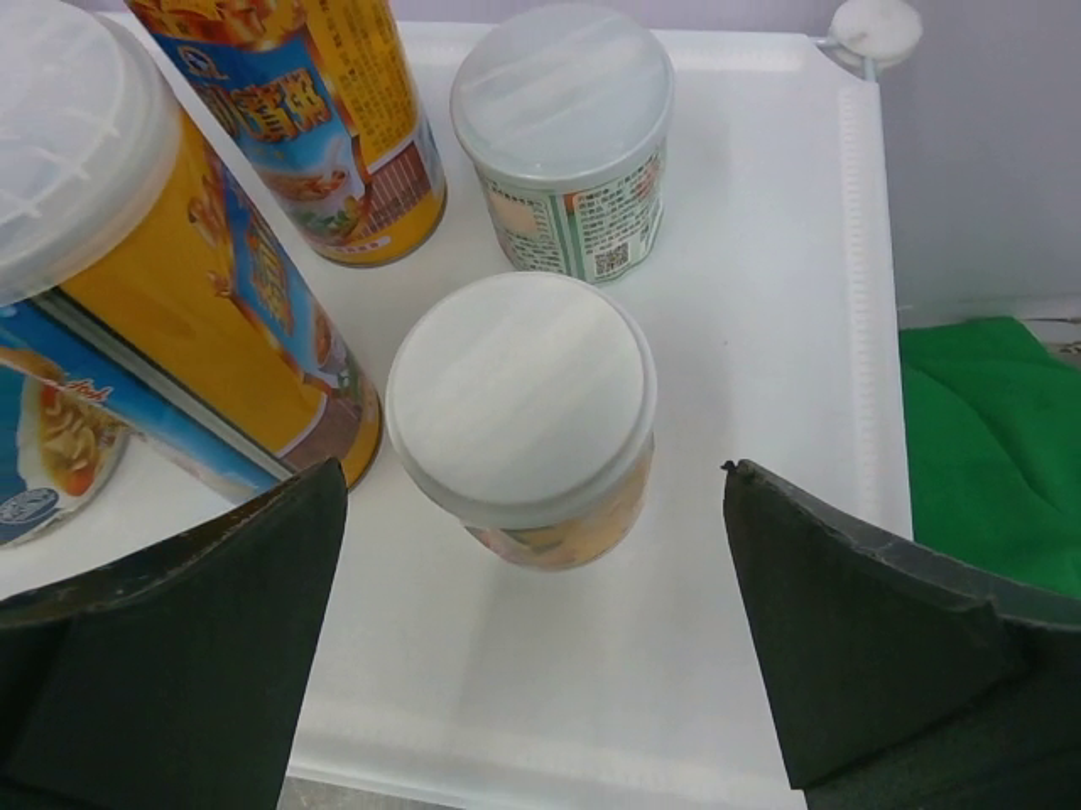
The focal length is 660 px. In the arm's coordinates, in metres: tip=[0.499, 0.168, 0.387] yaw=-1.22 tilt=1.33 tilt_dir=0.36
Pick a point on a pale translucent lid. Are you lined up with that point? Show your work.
Pale translucent lid: at (561, 97)
Spot straight below the gripper: (532, 481)
Gap right in the picture ~ 0.009 m
Gap up in the picture ~ 0.118 m
Picture right, in the arm's axes = (cos(yaw), sin(yaw)) = (cos(-1.22), sin(-1.22)) = (0.344, -0.939)
Picture up, in the arm's axes = (-sin(yaw), cos(yaw)) = (0.939, 0.344)
Move = gap right * picture right + gap up * picture up = 0.009 * (0.344, -0.939) + 0.118 * (0.939, 0.344) = (0.114, 0.032) m
Target = tip + move = (0.499, 0.168) + (0.114, 0.032) = (0.613, 0.200) m
Length of the move = sqrt(0.114**2 + 0.032**2) = 0.118 m
Lined up (within 0.02 m)? 0.118 >= 0.02, so no
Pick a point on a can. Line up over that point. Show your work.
Can: at (306, 80)
Spot straight below the gripper: (532, 481)
Gap right in the picture ~ -0.061 m
Gap up in the picture ~ 0.112 m
Picture right, in the arm's axes = (cos(yaw), sin(yaw)) = (cos(-1.22), sin(-1.22)) = (0.344, -0.939)
Picture up, in the arm's axes = (-sin(yaw), cos(yaw)) = (0.939, 0.344)
Move = gap right * picture right + gap up * picture up = -0.061 * (0.344, -0.939) + 0.112 * (0.939, 0.344) = (0.084, 0.096) m
Target = tip + move = (0.499, 0.168) + (0.084, 0.096) = (0.583, 0.264) m
Length of the move = sqrt(0.084**2 + 0.096**2) = 0.128 m
Lined up before moving (within 0.02 m)? 0.128 >= 0.02, so no
